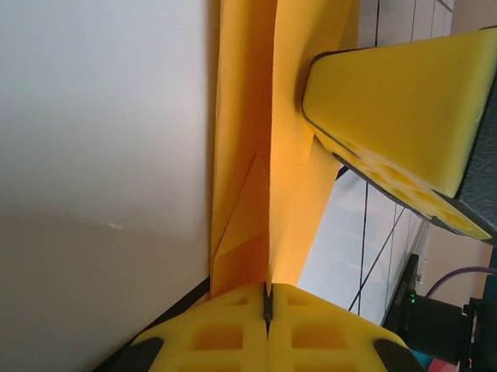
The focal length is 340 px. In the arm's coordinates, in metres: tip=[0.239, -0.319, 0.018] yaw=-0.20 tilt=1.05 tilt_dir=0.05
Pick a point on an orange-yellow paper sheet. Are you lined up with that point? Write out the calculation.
Orange-yellow paper sheet: pixel (283, 16)
Where the gripper would land if lowered vertically: (239, 290)
Offset right in the image ≈ 0.005 m
Offset up in the image ≈ 0.073 m
Image right, in the arm's axes = (cos(yaw), sin(yaw)) = (cos(-0.20), sin(-0.20)) = (0.980, -0.199)
Image up, in the arm's axes = (-sin(yaw), cos(yaw)) = (0.199, 0.980)
Move = offset right × image right + offset up × image up = 0.005 × (0.980, -0.199) + 0.073 × (0.199, 0.980) = (0.019, 0.071) m
New position = tip + move = (0.239, -0.319) + (0.019, 0.071) = (0.258, -0.248) m
Length of the move = √(0.019² + 0.071²) = 0.073 m
Lined up (within 0.02 m)? 0.073 ≥ 0.02, so no
